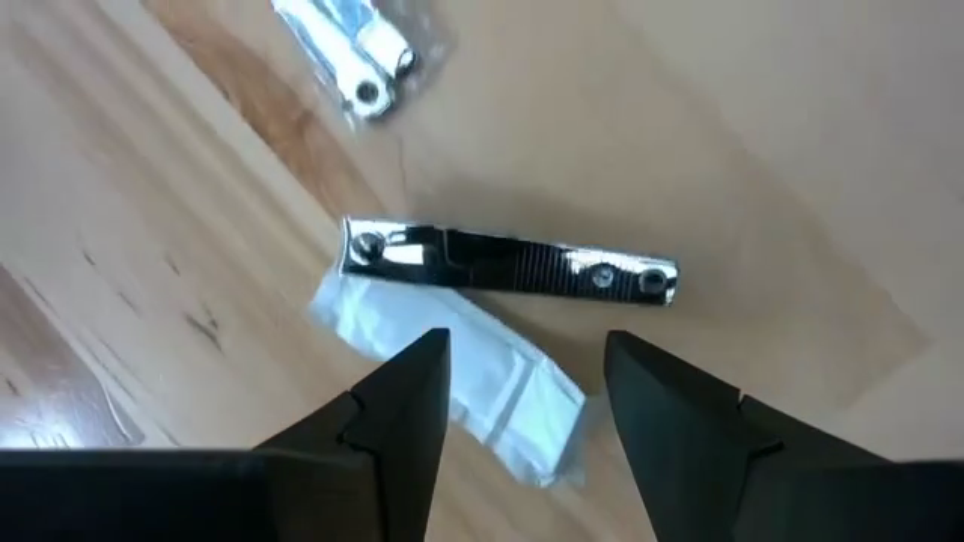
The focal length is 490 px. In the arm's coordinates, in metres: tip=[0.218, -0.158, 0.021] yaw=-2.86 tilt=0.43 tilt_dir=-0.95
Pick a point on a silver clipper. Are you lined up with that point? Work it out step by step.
Silver clipper: pixel (514, 262)
Going straight down, the gripper lands at: (534, 354)
Offset right in the picture ≈ -0.004 m
Offset up in the picture ≈ 0.022 m
Picture right, in the arm's axes = (cos(yaw), sin(yaw)) = (cos(-2.86), sin(-2.86)) = (-0.961, -0.278)
Picture up, in the arm's axes = (-sin(yaw), cos(yaw)) = (0.278, -0.961)
Move = offset right × picture right + offset up × picture up = -0.004 × (-0.961, -0.278) + 0.022 × (0.278, -0.961) = (0.010, -0.020) m
New position = tip + move = (0.218, -0.158) + (0.010, -0.020) = (0.228, -0.178) m
Length of the move = √(0.010² + (-0.020)²) = 0.022 m
Lined up (within 0.02 m)? 0.022 ≥ 0.02, so no
